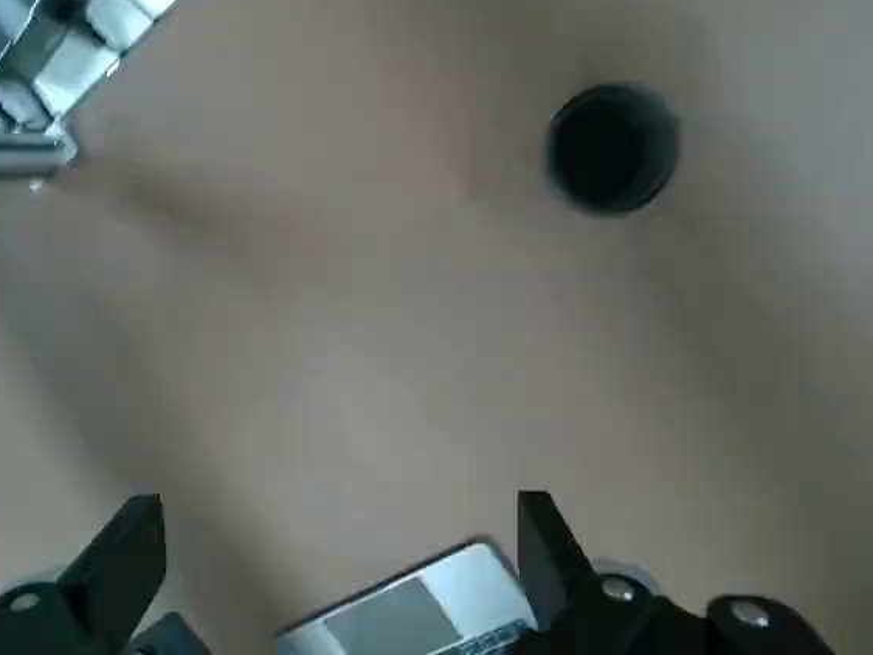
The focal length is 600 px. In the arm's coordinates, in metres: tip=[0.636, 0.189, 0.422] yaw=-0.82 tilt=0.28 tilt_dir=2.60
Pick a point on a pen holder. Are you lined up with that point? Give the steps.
Pen holder: pixel (613, 146)
Going straight down, the gripper lands at: (491, 259)
Error right in the picture ≈ 0.097 m
Error up in the picture ≈ 0.098 m
Picture right, in the arm's axes = (cos(yaw), sin(yaw)) = (cos(-0.82), sin(-0.82)) = (0.682, -0.731)
Picture up, in the arm's axes = (-sin(yaw), cos(yaw)) = (0.731, 0.682)
Move = error right × picture right + error up × picture up = 0.097 × (0.682, -0.731) + 0.098 × (0.731, 0.682) = (0.138, -0.004) m
Target = tip + move = (0.636, 0.189) + (0.138, -0.004) = (0.774, 0.185) m
Length of the move = √(0.138² + (-0.004)²) = 0.138 m
Lined up (within 0.02 m)? 0.138 ≥ 0.02, so no
